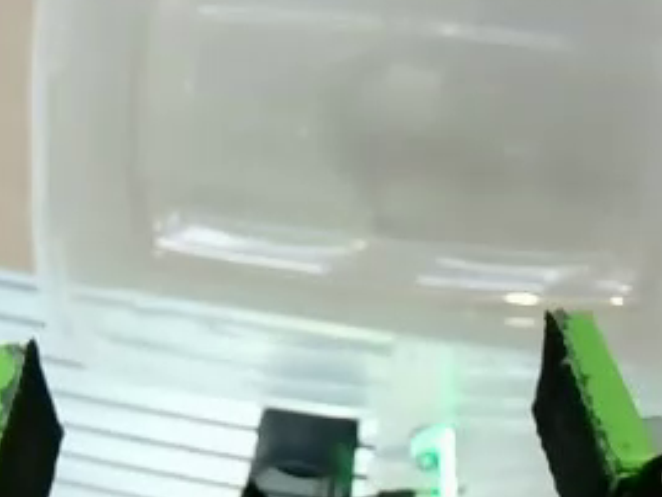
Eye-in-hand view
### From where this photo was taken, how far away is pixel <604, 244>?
Measured from the camera, pixel <604, 244> is 18.7 inches away.

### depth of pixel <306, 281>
Along the camera's viewing axis, pixel <306, 281> is 19.4 inches out.

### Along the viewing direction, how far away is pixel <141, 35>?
The estimated depth of pixel <141, 35> from the camera is 17.6 inches.

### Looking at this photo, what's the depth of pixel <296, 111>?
The camera is separated from pixel <296, 111> by 18.0 inches.

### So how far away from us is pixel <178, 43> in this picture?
The scene depth at pixel <178, 43> is 17.6 inches.

